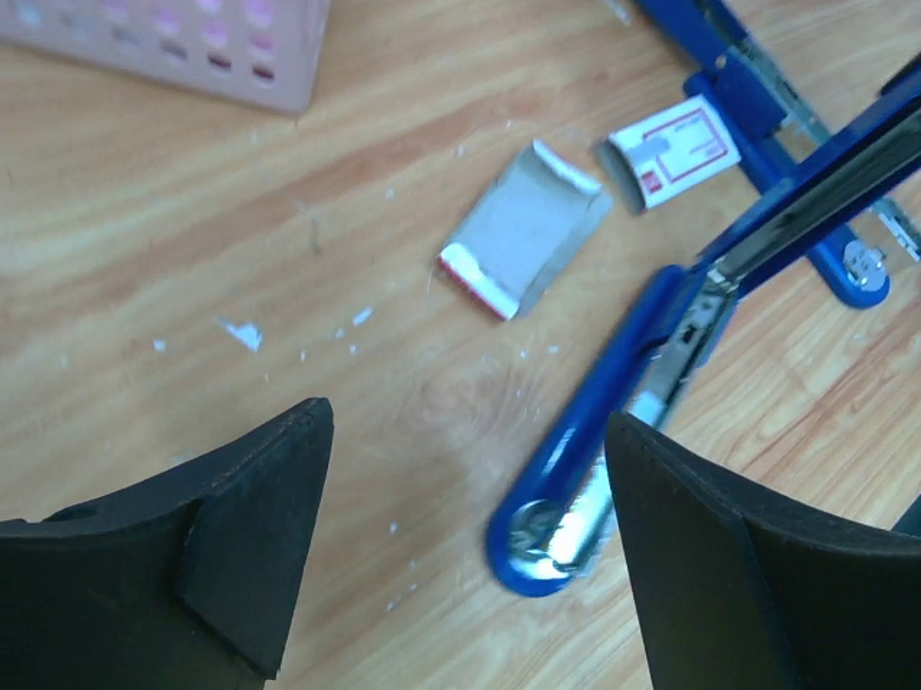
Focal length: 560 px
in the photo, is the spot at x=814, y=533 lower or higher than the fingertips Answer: In the photo, the spot at x=814, y=533 appears lower than the fingertips.
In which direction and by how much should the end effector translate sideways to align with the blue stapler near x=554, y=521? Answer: Around 3 centimetres to the right.
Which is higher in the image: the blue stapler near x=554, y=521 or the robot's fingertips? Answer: In the image, the robot's fingertips appear higher than the blue stapler near x=554, y=521.
